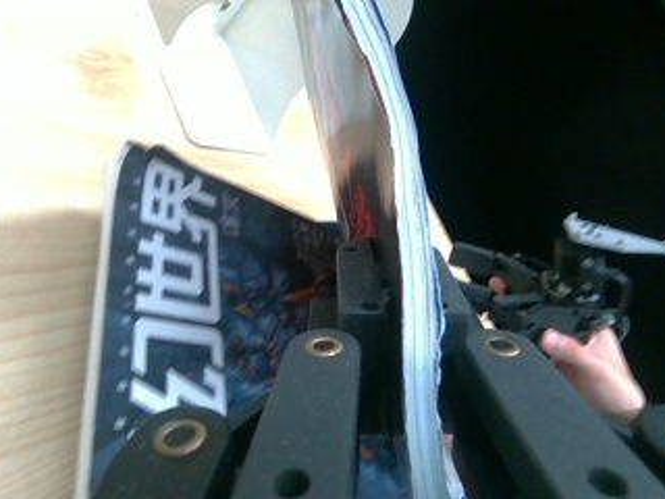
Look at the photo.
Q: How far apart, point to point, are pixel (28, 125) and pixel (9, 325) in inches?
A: 4.5 in
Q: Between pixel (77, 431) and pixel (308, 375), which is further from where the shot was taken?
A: pixel (77, 431)
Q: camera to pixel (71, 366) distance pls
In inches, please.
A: 8.2 in
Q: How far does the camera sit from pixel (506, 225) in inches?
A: 49.0 in
